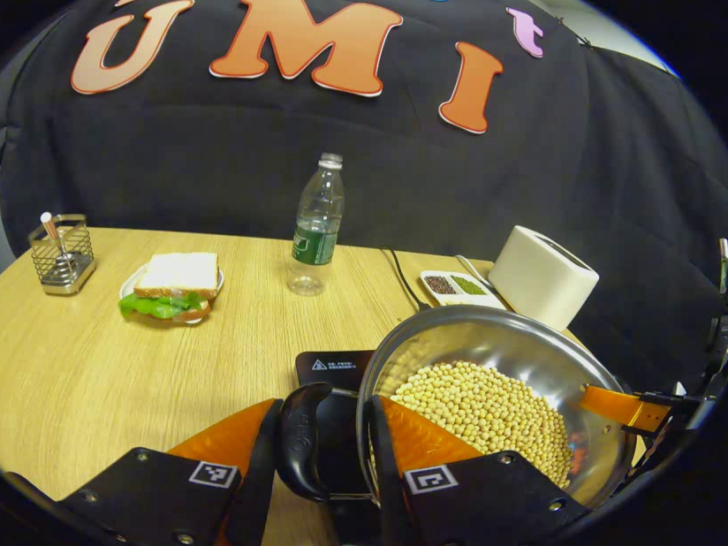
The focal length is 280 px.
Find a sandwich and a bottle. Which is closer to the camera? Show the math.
Sandwich: pixel (172, 295), depth ≈ 30.3 cm
Bottle: pixel (322, 198), depth ≈ 35.4 cm
Comparison: 30.3 < 35.4
Closer to the camera: sandwich
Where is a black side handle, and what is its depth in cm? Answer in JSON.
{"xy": [298, 441], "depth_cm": 9.9}
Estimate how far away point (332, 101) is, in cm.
47.0
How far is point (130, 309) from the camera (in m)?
0.285
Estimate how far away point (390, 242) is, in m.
0.679
